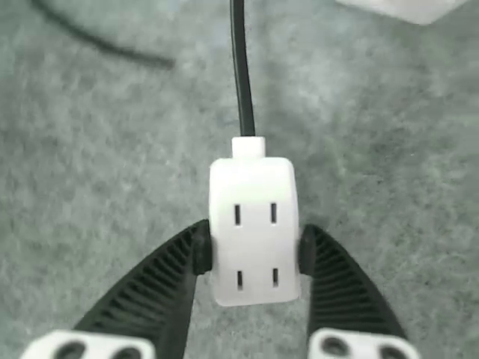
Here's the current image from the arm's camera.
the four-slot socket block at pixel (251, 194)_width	3.2 centimetres.
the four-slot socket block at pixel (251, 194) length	6.0 centimetres.
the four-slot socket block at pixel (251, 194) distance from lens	11.9 centimetres.
